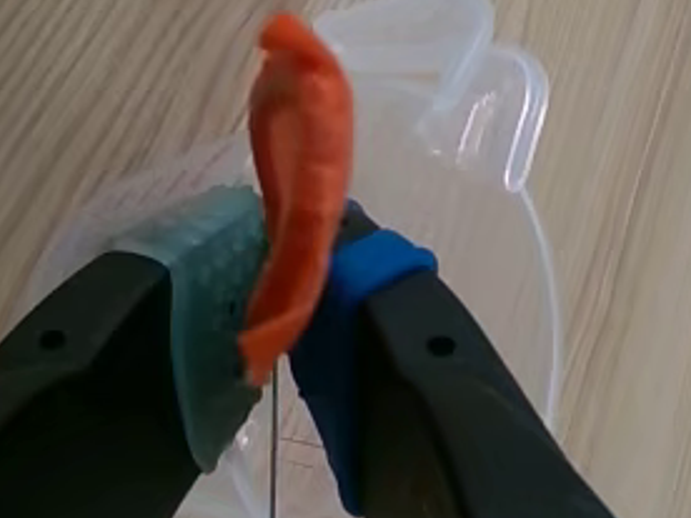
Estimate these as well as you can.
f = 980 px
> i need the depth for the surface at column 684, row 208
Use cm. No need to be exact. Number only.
43
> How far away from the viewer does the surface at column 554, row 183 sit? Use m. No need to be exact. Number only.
0.36
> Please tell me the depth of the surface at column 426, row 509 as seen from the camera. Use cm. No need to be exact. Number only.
8
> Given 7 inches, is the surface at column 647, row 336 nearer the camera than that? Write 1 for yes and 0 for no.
0
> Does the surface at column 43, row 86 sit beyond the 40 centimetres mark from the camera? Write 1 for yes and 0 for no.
0
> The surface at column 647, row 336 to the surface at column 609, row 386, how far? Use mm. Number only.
35
